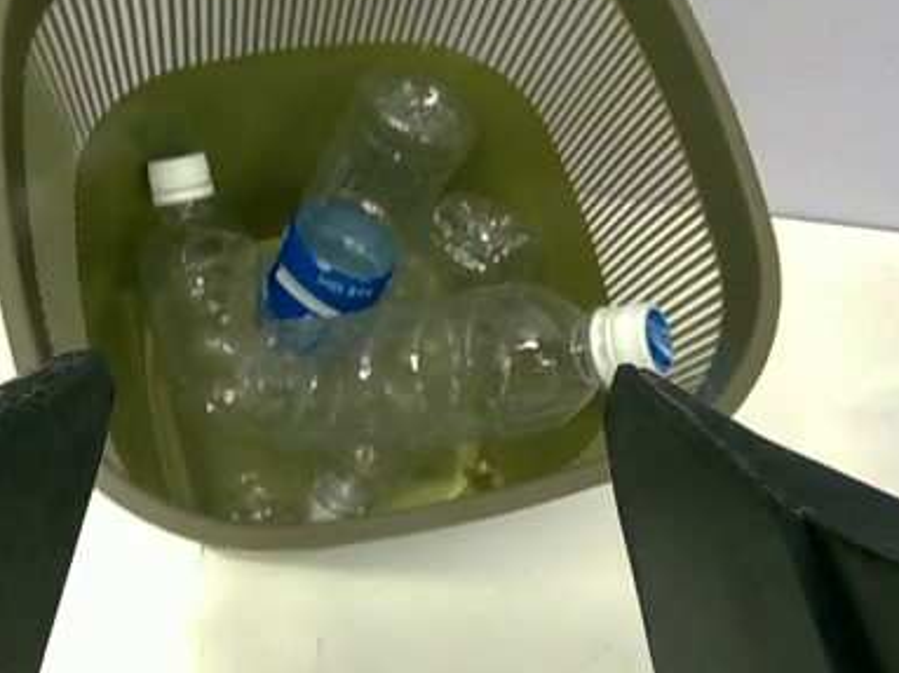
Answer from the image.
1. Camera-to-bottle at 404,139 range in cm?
43.2
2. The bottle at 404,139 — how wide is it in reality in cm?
6.0
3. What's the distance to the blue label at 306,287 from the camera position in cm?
48.1
